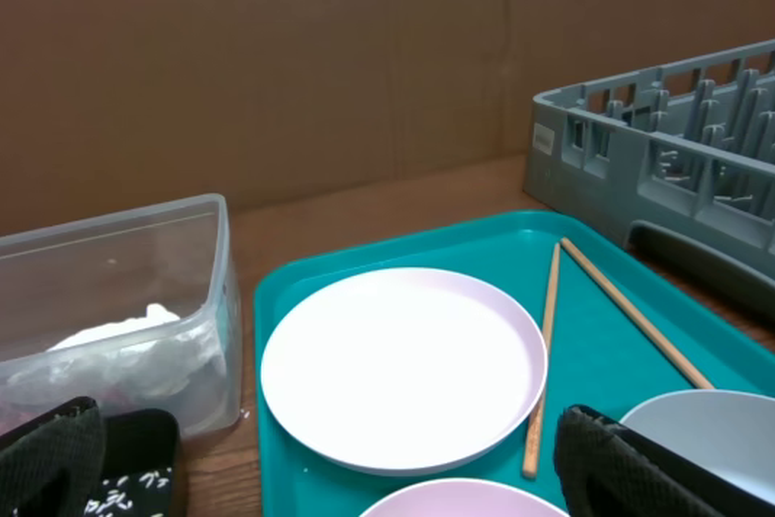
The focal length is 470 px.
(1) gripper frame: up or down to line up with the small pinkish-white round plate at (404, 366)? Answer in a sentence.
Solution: To aim directly at the small pinkish-white round plate at (404, 366), the end effector must shift, in its own frame, down.
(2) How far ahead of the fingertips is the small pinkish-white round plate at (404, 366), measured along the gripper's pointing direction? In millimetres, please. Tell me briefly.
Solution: 190 millimeters forward.
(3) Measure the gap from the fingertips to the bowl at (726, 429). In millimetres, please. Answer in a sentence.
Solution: The fingertips are 230 millimeters from the bowl at (726, 429).
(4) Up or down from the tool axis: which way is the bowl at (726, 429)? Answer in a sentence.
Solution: In the end effector's frame, the vertical direction toward the bowl at (726, 429) is down.
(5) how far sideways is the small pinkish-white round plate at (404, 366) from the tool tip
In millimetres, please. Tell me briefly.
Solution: Just about 50 millimeters right.
